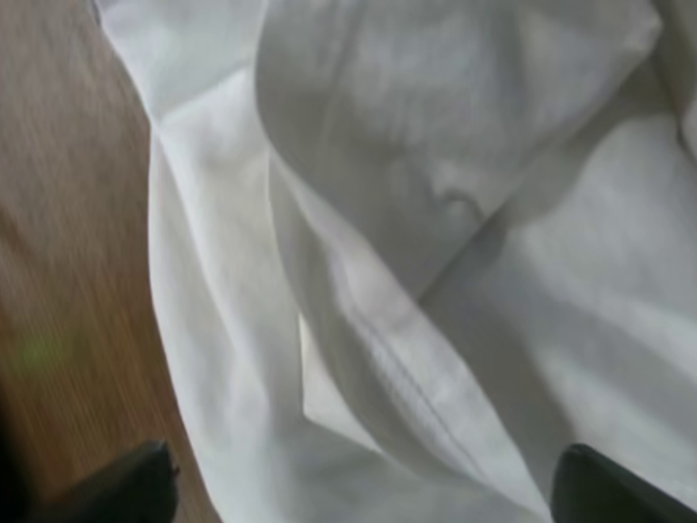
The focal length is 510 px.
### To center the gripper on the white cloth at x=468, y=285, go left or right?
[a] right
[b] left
a

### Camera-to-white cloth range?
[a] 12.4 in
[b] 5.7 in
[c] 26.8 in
b

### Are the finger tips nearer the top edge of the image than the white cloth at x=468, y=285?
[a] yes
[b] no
b

